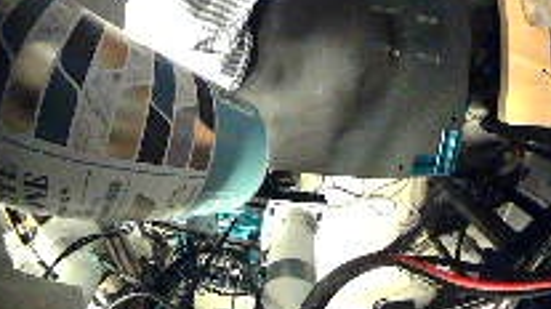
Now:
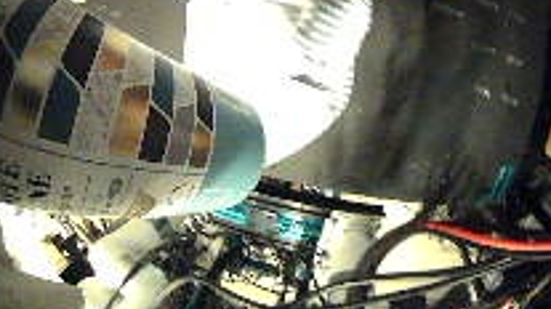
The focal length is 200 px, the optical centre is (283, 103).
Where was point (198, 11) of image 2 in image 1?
[132, 8]
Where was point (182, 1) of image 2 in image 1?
[122, 1]
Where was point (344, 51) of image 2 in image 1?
[237, 21]
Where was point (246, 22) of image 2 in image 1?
[166, 11]
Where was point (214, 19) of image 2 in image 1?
[143, 13]
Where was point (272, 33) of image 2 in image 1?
[184, 16]
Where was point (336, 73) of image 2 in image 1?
[230, 39]
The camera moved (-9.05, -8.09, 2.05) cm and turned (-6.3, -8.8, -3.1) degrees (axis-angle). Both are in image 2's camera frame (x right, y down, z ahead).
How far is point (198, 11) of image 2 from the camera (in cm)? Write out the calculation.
Same point in image 1: (132, 8)
Lens distortion: too large to triangulate
Depth by eye ≈ 30.3 cm
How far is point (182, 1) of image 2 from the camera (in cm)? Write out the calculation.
Same point in image 1: (122, 1)
Lens distortion: too large to triangulate
Depth by eye ≈ 32.1 cm
